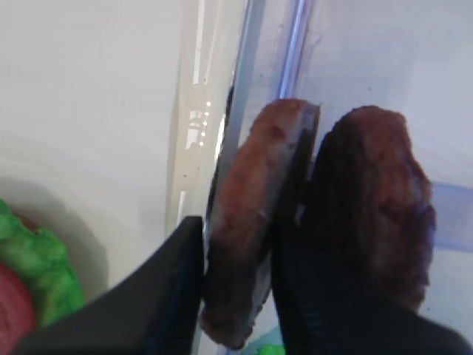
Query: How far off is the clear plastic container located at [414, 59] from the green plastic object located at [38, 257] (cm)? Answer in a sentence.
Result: I get 20.1 cm.
